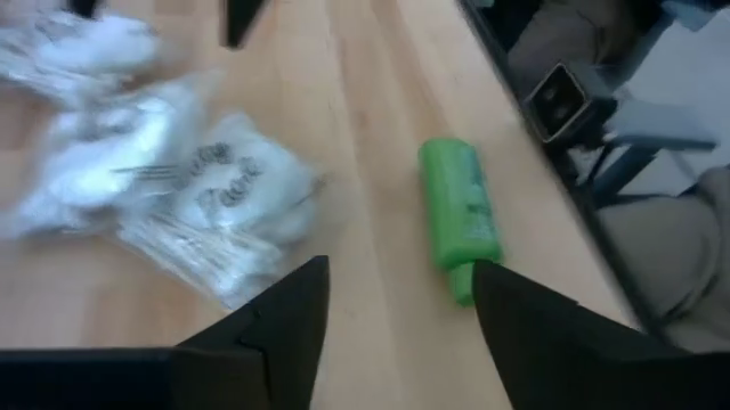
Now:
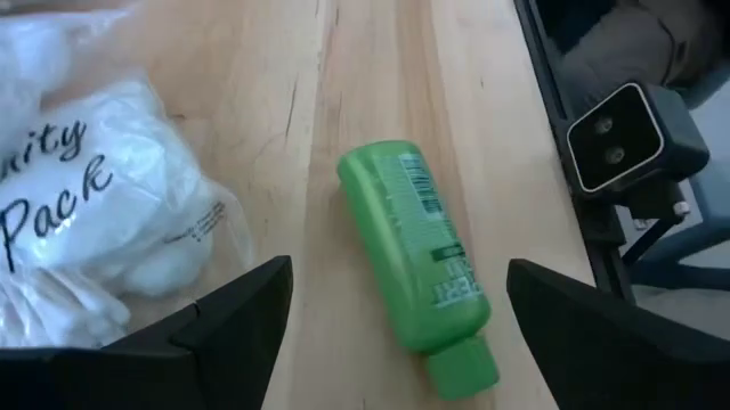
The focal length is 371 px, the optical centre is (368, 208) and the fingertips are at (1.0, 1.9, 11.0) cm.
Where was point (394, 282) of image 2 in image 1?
[442, 226]
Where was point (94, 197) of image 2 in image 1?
[252, 181]
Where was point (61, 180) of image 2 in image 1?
[226, 175]
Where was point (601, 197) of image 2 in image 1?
[557, 144]
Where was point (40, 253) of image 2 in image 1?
[231, 216]
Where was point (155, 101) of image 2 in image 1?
[253, 124]
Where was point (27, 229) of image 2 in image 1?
[218, 205]
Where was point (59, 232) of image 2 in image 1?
[239, 203]
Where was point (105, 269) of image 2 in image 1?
[261, 227]
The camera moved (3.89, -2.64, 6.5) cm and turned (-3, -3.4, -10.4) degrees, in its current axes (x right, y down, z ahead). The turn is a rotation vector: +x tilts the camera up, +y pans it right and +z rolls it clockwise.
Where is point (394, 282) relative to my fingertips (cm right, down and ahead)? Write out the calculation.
In image 1: (442, 226)
Lens distortion: small
Corrected for the turn = (442, 226) rotated by (3, 3.4, 10.4) degrees = (462, 222)
Shift in x = 462 - 394 = 68 px
Pixels from centre = 462 - 368 = 94 px
Depth = (focal length * move right - pixels from centre * move ahead) / shift = (371 * 3.89 - 94 * 6.5) / 68 = (1443.19 - 611) / 68 = 832.19 / 68 = 12.2 cm
Right of the camera = (x - centre x) * depth / focal length = (394 - 368) * 12.2 / 371 = 0.9 cm
Down from the camera = (y - centre y) * depth / focal length = (282 - 208) * 12.2 / 371 = 2.4 cm
From the fingertips = (right, down, depth) - fingertips = (0.9, 2.4, 12.2) - (1.0, 1.9, 11.0) = (-0.1, 0.5, 1.2) cm
Would closing now pinch that exact spot? maybe
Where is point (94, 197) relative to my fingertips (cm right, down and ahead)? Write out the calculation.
In image 1: (252, 181)
Lens distortion: small
Corrected for the turn = (252, 181) rotated by (3, 3.4, 10.4) degrees = (283, 144)
Shift in x = 283 - 94 = 189 px
Pixels from centre = 283 - 368 = -85 px
Depth = (focal length * move right - pixels from centre * move ahead) / shift = (371 * 3.89 - (-85) * 6.5) / 189 = (1443.19 - (-552.5)) / 189 = 1995.69 / 189 = 10.6 cm
Right of the camera = (x - centre x) * depth / focal length = (94 - 368) * 10.6 / 371 = -7.8 cm
Down from the camera = (y - centre y) * depth / focal length = (197 - 208) * 10.6 / 371 = -0.3 cm
From the fingertips = (right, down, depth) - fingertips = (-7.8, -0.3, 10.6) - (1.0, 1.9, 11.0) = (-8.8, -2.2, -0.4) cm
Would closing now pinch that exact spot? no
